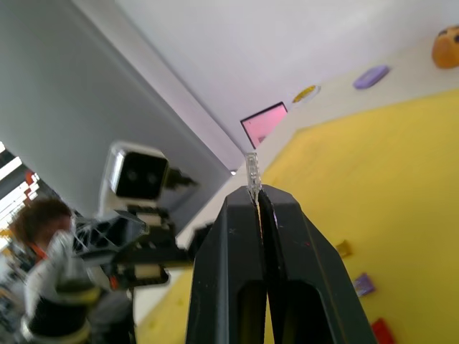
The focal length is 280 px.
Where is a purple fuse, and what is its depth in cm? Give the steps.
Location: (363, 287)
Edges: (358, 276), (367, 293)
Size in pixels = sqrt((367 - 358)^2 + (293 - 276)^2) = 19 px
Physical size ≈ 1.6 cm
Depth = focal length * physical size / size in pixels = 280 * 1.6 / 19 = 23.6 cm
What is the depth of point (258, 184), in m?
0.097
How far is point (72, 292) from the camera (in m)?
0.280
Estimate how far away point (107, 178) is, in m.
0.236
